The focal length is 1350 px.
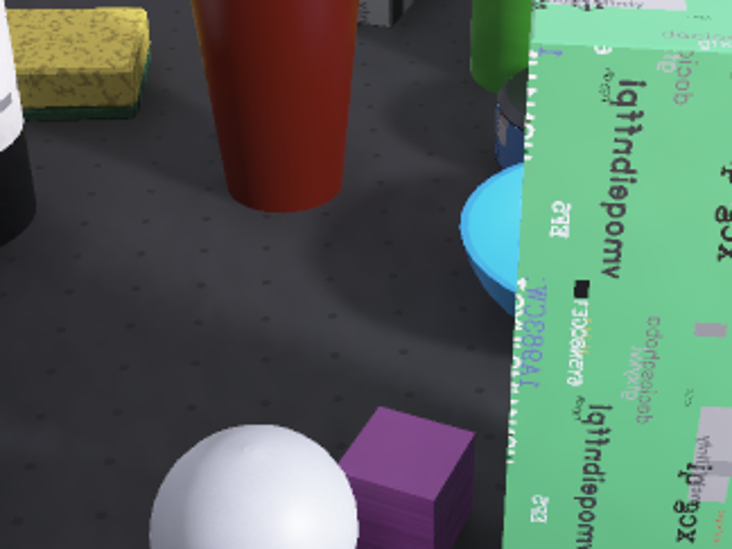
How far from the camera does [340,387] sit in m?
0.48

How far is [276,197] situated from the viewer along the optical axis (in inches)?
22.58

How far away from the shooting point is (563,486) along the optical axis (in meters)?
0.36

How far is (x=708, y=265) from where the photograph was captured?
31.7 cm

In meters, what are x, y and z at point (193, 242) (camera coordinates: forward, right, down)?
(0.560, -0.070, -0.013)

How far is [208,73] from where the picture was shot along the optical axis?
554 millimetres

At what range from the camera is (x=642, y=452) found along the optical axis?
1.152 feet

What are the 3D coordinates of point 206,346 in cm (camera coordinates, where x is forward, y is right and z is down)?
(50.1, -5.7, 2.6)

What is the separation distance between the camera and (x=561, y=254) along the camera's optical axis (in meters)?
0.32

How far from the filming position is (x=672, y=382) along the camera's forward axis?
1.107 feet

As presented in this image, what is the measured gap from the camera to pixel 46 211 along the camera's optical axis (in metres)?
0.58
